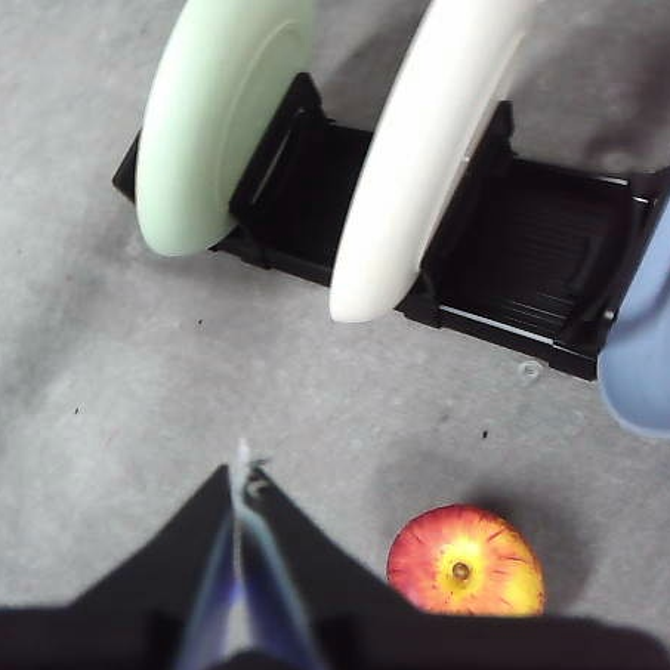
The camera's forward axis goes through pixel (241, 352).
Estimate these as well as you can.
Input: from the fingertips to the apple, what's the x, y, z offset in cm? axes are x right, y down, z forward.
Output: [10.1, 7.1, 17.8]
